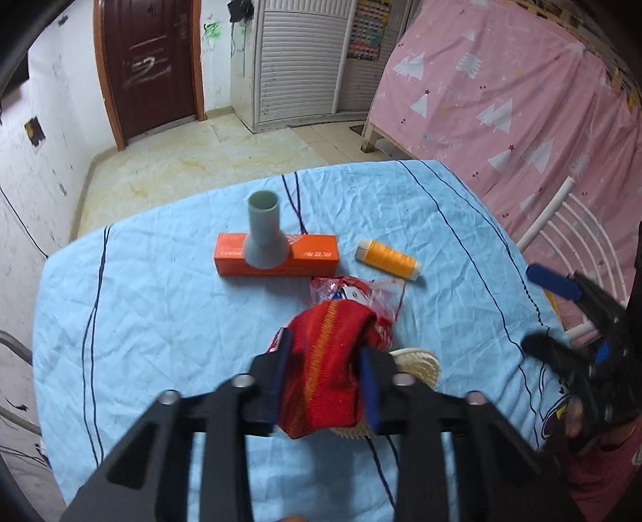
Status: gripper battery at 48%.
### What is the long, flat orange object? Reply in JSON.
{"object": "box"}

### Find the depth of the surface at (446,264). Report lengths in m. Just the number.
0.223

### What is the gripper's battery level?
The gripper's battery is at 48%.

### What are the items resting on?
They are on a table covered with a light blue cloth with dark lines.

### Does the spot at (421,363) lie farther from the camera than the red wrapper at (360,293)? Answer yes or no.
no

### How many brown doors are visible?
There is one brown door.

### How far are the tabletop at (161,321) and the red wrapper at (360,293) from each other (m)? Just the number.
0.146

